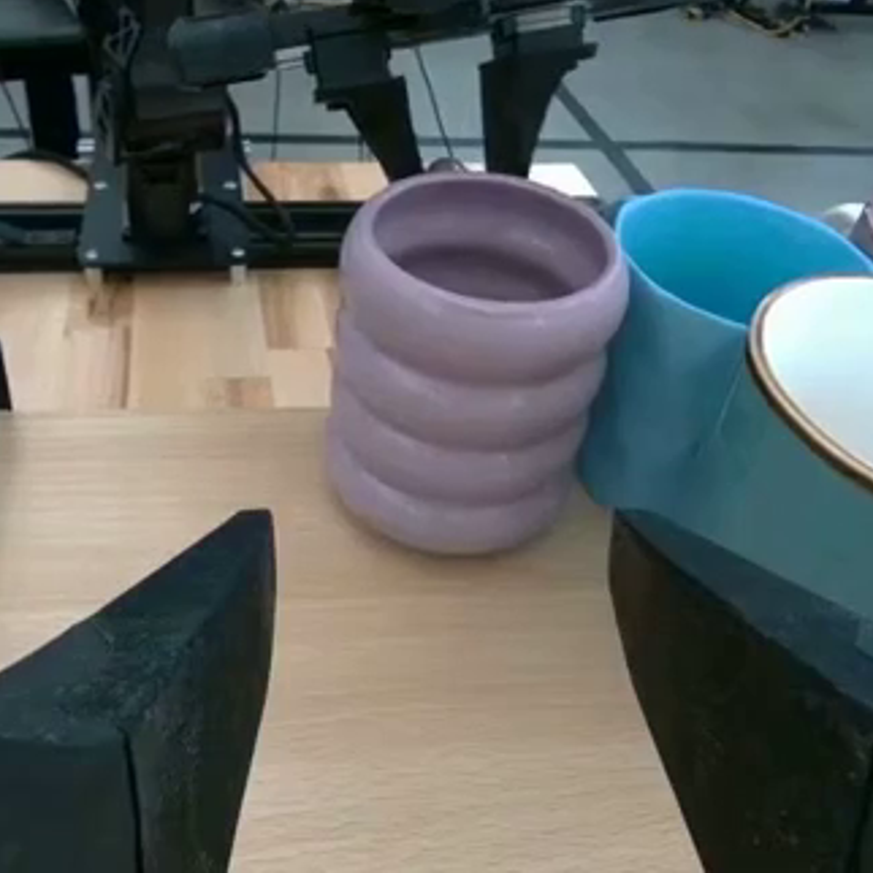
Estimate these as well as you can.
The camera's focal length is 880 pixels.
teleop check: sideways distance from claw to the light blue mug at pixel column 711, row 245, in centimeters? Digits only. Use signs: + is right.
+11.2
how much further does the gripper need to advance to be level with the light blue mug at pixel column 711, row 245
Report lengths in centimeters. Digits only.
21.7
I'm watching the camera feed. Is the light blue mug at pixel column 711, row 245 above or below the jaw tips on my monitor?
above
